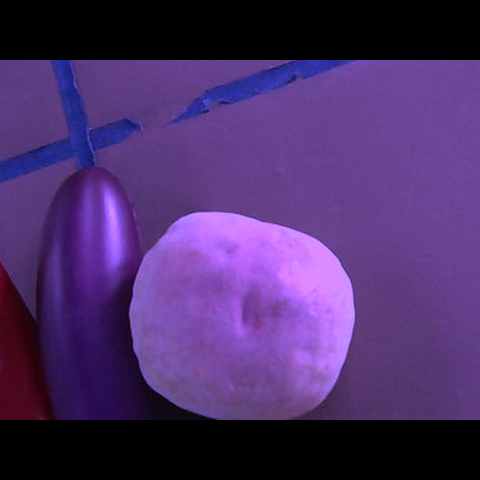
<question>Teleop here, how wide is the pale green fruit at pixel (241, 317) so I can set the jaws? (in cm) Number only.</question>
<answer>7.4</answer>
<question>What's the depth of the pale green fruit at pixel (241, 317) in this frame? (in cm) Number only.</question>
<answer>18.1</answer>
